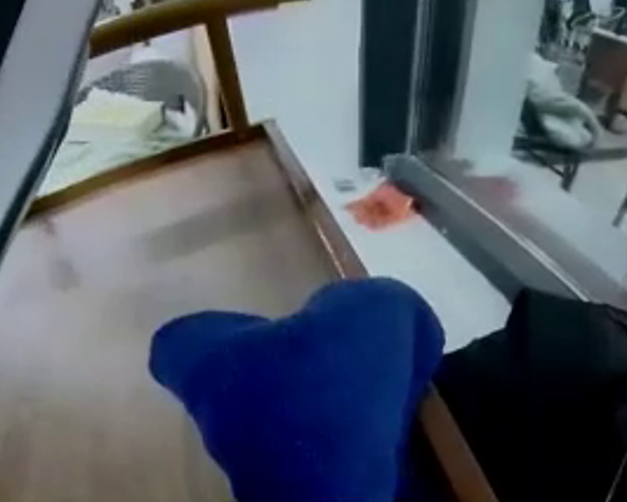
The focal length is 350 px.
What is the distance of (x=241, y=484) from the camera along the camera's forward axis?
0.076m

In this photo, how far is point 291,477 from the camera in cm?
7.1

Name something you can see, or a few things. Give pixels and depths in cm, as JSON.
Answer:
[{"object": "blue cloth", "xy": [317, 411], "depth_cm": 8.1}]

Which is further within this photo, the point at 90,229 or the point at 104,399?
the point at 90,229

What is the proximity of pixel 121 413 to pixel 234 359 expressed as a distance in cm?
9.0

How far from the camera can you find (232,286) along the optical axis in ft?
0.631

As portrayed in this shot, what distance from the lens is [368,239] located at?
0.684m

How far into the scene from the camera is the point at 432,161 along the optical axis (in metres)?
0.853

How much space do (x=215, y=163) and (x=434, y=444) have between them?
0.960 feet

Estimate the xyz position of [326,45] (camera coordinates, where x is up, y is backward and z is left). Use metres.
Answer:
(0.406, -0.681, -0.022)

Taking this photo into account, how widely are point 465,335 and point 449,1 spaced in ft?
2.216

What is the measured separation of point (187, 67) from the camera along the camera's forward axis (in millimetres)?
887

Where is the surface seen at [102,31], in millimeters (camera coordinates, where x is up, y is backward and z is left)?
(192, -268, 177)

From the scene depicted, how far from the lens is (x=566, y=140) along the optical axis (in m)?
1.021

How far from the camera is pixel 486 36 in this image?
2.440 feet

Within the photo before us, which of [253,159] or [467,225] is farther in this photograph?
[467,225]

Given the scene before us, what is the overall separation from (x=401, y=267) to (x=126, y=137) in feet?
2.237

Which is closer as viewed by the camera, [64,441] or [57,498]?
[57,498]
